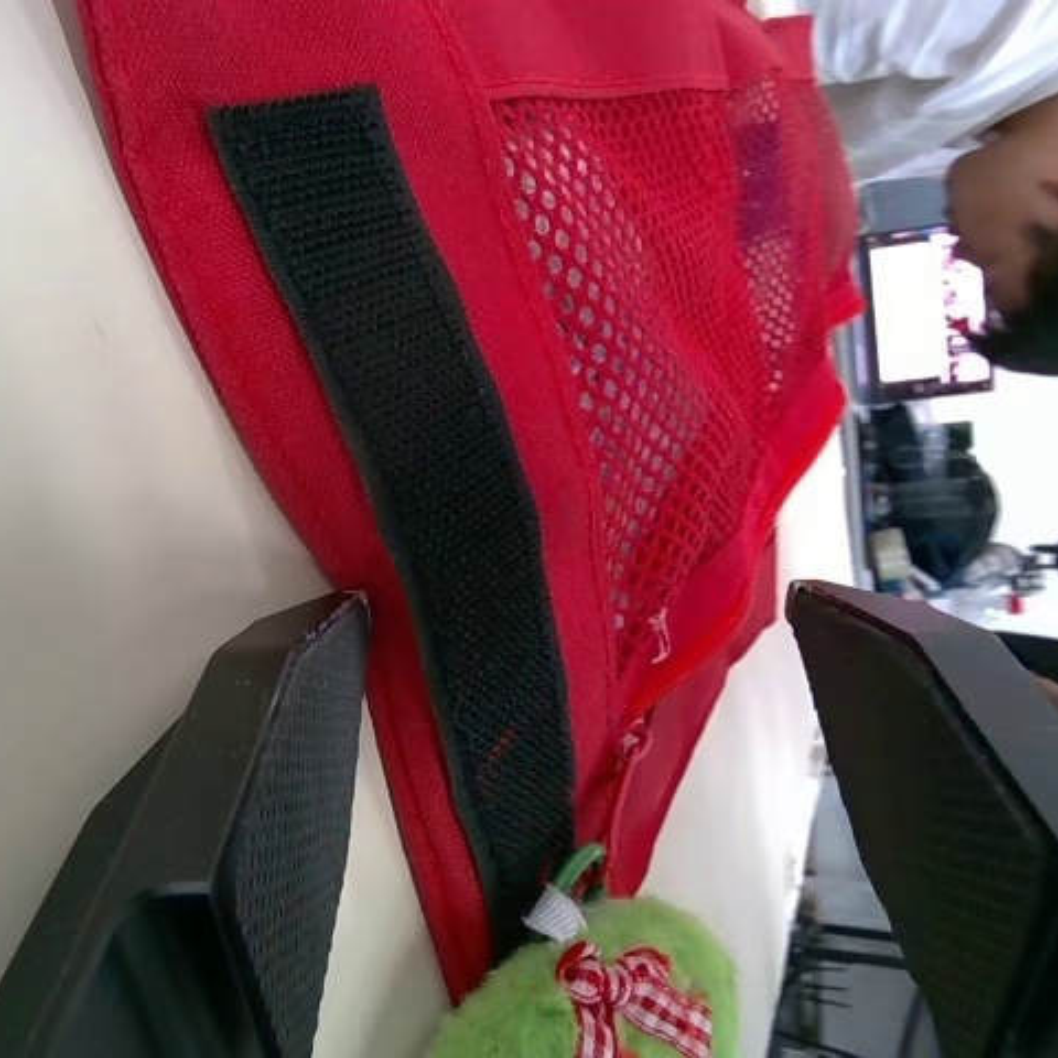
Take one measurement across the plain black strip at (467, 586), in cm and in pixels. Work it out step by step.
True size ≈ 11.0 cm
Edge pixels: (296, 100), (563, 859)
Apparent size = sqrt((563 - 296)^2 + (859 - 100)^2) = 805 px
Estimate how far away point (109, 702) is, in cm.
7.8
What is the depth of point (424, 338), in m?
0.10
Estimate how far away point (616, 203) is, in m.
0.14
